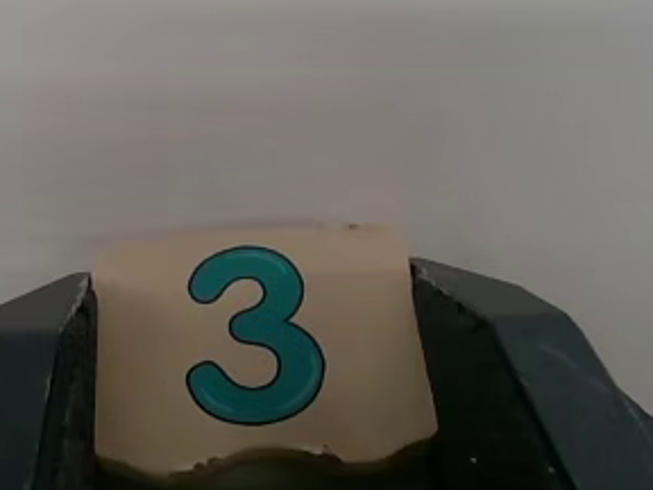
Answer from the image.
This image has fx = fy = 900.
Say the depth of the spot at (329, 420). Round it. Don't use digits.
Three inches.

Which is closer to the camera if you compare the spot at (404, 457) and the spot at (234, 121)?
The spot at (404, 457).

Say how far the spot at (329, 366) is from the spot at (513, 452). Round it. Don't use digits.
One inch.

